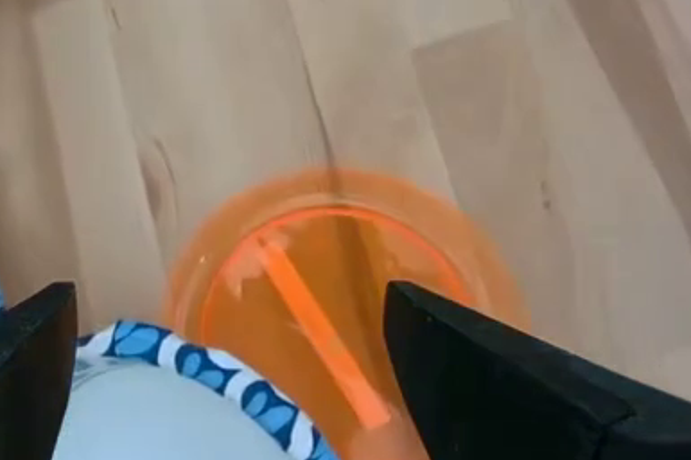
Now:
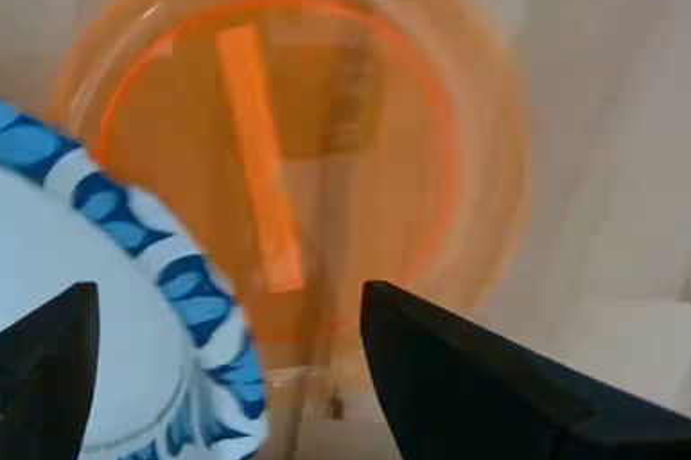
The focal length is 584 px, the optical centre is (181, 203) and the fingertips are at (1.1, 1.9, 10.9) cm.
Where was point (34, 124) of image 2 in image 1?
[147, 326]
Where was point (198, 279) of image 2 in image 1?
[266, 396]
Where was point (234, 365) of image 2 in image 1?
[314, 457]
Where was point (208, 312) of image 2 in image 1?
[281, 419]
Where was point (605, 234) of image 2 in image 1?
[619, 300]
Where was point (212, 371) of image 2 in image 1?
out of view
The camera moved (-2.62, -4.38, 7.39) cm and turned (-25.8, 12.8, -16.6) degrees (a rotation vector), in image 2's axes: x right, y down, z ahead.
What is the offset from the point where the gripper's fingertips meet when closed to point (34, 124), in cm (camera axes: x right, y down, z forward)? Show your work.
Same point in image 1: (147, 326)
Lens distortion: small
Corrected for the turn = (147, 326) rotated by (25.8, -12.8, 16.6) degrees = (14, 24)
Shift in y = 24 - 124 = -100 px
Pixels from centre = 24 - 203 = -179 px
Depth = (focal length * move down - pixels from centre * move ahead) / shift = (584 * (-4.38) - (-179) * 7.39) / (-100) = (-2557.92 - (-1322.81)) / (-100) = -1235.11 / (-100) = 12.4 cm
Right of the camera = (x - centre x) * depth / focal length = (34 - 181) * 12.4 / 584 = -3.1 cm
Down from the camera = (y - centre y) * depth / focal length = (124 - 203) * 12.4 / 584 = -1.7 cm
Offset = (right, down, depth) - fingertips = (-3.1, -1.7, 12.4) - (1.1, 1.9, 10.9) = (-4.2, -3.6, 1.5) cm
Would the fingertips close on that exact spot? no
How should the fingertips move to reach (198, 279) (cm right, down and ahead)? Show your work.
Same point in image 1: (266, 396)
Lens distortion: small
Corrected for the turn = (266, 396) rotated by (25.8, -12.8, 16.6) degrees = (115, 125)
Shift in y = 125 - 279 = -154 px
Pixels from centre = 125 - 203 = -78 px
Depth = (focal length * move down - pixels from centre * move ahead) / shift = (584 * (-4.38) - (-78) * 7.39) / (-154) = (-2557.92 - (-576.42)) / (-154) = -1981.5 / (-154) = 12.9 cm
Right of the camera = (x - centre x) * depth / focal length = (198 - 181) * 12.9 / 584 = 0.4 cm
Down from the camera = (y - centre y) * depth / focal length = (279 - 203) * 12.9 / 584 = 1.7 cm
Offset = (right, down, depth) - fingertips = (0.4, 1.7, 12.9) - (1.1, 1.9, 10.9) = (-0.7, -0.2, 2.0) cm
Would the fingertips close on that exact spot? no
